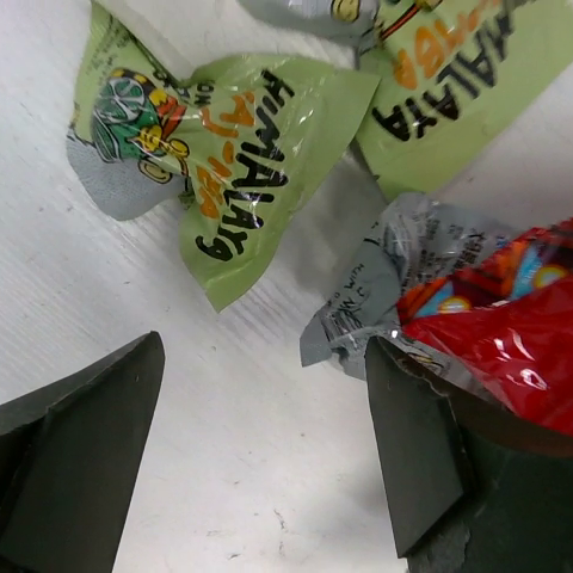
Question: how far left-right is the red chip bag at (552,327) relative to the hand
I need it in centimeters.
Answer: 7.7 to the right

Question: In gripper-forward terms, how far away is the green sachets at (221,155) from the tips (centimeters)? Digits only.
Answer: 4.8

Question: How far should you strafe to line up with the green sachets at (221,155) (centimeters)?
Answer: 1.4 to the left

